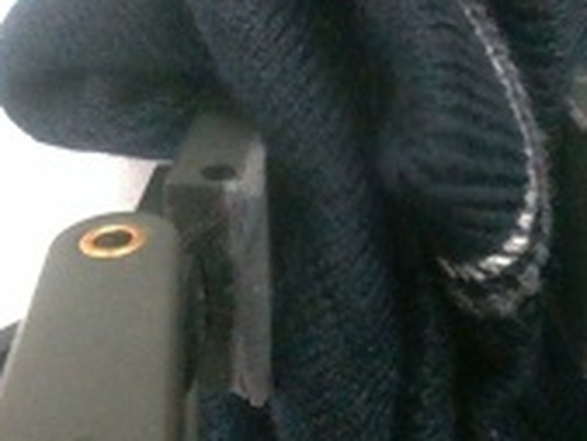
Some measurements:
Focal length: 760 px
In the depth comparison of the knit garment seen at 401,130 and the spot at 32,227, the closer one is the knit garment seen at 401,130.
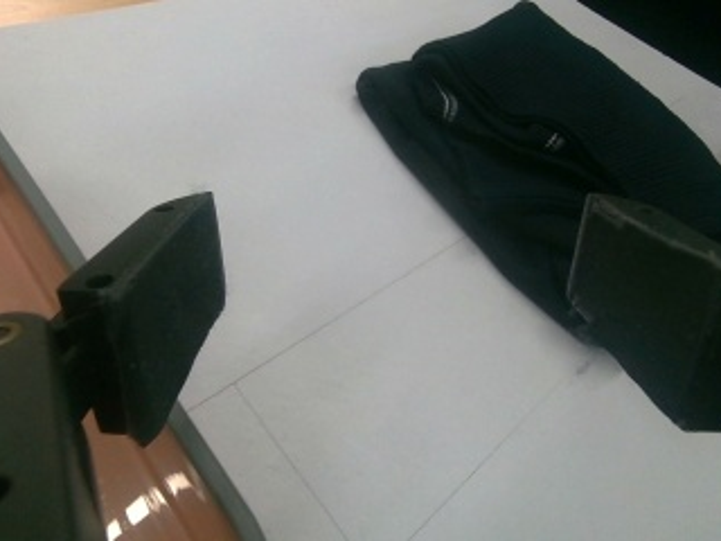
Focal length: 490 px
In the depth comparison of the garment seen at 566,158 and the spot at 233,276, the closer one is the spot at 233,276.
